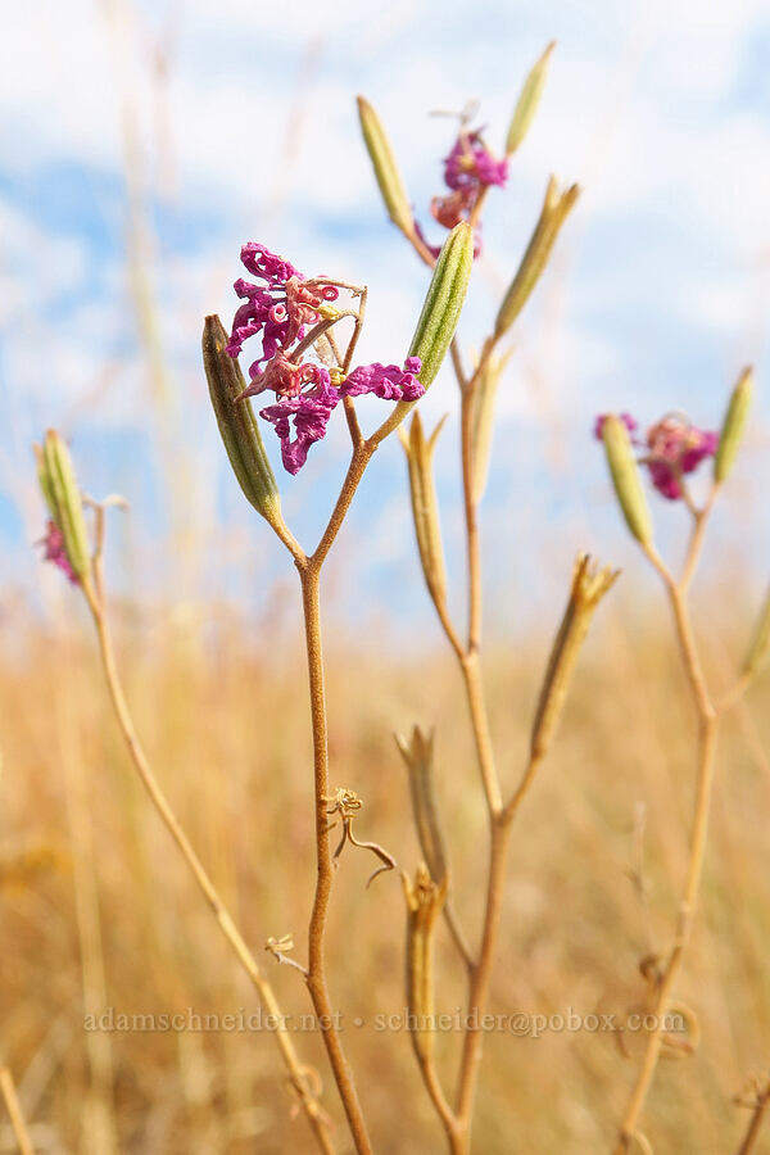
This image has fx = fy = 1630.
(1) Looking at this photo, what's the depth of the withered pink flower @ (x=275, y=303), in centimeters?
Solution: 16.8 cm
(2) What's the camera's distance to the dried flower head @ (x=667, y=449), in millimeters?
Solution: 267 mm
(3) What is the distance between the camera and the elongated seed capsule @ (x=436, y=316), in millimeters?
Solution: 171 mm
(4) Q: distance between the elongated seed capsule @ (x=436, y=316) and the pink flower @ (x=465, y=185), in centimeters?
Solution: 7.1 cm
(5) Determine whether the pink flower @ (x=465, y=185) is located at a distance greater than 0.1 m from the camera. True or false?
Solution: True
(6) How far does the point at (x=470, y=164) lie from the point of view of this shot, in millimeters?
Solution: 233 mm
